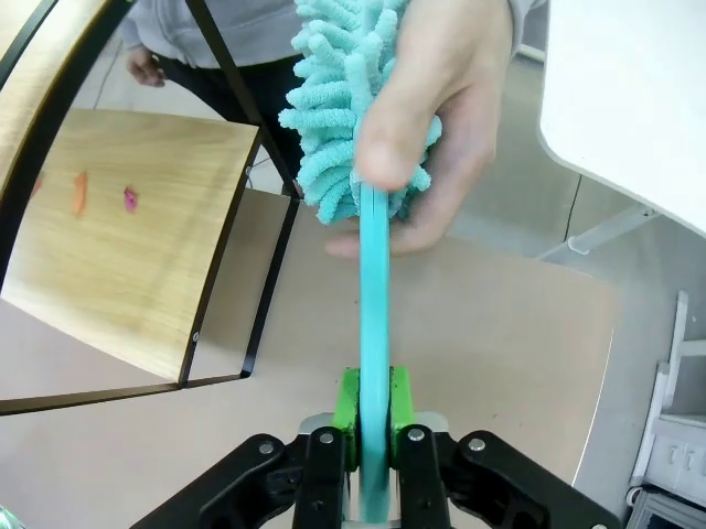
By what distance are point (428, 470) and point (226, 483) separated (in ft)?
0.159

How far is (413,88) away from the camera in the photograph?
12.5 centimetres

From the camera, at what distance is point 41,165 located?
105 mm

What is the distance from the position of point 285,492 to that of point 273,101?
631mm

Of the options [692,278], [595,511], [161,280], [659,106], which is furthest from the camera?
[692,278]

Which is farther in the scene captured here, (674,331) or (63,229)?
(674,331)

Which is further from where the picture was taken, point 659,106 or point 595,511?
point 659,106

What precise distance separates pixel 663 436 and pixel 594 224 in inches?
35.05

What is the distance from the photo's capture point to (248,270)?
0.432 m

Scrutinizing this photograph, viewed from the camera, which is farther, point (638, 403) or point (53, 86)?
point (638, 403)

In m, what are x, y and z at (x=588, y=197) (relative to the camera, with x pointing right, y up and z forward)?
(0.936, 0.298, 1.358)

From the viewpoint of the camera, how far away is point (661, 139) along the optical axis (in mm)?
453

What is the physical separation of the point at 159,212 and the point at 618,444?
1.618 m

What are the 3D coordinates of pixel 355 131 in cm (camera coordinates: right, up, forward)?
(0.2, 5.2, 13.9)

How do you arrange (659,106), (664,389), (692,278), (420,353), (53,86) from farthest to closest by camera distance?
1. (692,278)
2. (664,389)
3. (659,106)
4. (420,353)
5. (53,86)

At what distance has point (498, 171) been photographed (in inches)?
54.72

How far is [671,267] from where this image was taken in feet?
4.167

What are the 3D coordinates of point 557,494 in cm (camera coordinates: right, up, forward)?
(4.8, -5.1, 7.3)

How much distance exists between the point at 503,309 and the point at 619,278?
3.985ft

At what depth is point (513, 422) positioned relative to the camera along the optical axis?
39.1 cm

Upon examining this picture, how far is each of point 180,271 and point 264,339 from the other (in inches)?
6.64

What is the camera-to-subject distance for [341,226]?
43.4cm

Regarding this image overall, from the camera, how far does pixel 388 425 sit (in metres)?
0.122
